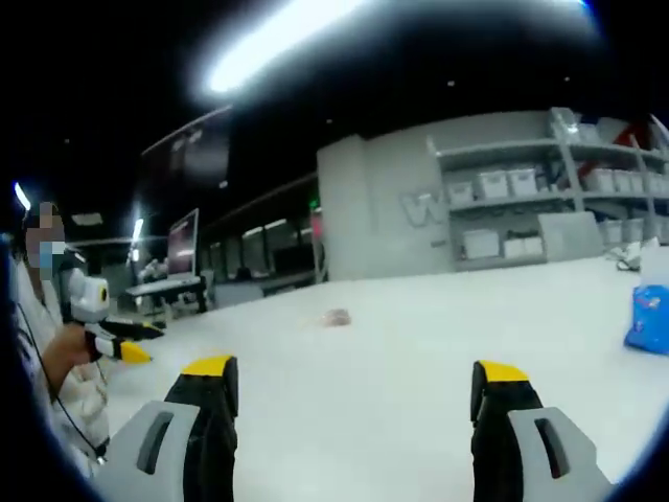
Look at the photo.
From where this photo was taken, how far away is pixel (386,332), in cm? 37.8 cm
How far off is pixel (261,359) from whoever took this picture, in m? 0.314 m
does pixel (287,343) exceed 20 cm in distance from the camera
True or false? true
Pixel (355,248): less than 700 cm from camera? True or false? true
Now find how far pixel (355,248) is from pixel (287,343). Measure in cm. 250.3 cm
